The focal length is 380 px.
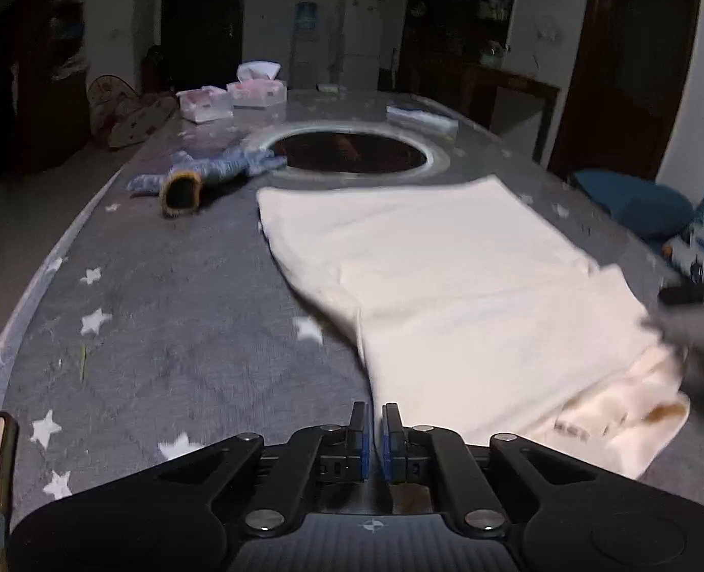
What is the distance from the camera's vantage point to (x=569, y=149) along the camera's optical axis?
6.945 feet

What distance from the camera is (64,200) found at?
194.4 cm

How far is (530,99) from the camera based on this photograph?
7.706 feet

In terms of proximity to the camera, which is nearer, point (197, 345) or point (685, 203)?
point (197, 345)

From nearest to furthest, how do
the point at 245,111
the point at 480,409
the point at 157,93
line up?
the point at 480,409 < the point at 245,111 < the point at 157,93

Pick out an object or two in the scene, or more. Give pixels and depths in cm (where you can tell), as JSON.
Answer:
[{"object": "round cooktop", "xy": [353, 153], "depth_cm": 52.3}, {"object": "cream folded shirt", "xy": [454, 288]}, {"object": "blue knitted sock", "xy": [205, 173], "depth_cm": 32.6}]

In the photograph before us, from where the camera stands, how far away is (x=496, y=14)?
2530 millimetres

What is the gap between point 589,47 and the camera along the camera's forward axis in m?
1.670

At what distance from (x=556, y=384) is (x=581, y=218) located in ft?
1.118

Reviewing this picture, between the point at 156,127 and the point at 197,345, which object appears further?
the point at 156,127

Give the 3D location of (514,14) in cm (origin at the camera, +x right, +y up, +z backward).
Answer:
(124.7, 223.4, -225.7)

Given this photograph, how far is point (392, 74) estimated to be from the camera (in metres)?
4.195

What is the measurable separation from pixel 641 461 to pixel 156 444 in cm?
25.4

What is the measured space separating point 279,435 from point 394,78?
484.7 cm

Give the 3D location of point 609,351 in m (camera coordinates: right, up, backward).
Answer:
(0.169, -0.040, -0.204)

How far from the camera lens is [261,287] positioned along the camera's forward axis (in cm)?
25.9

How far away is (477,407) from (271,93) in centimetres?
79.9

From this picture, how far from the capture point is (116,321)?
0.729ft
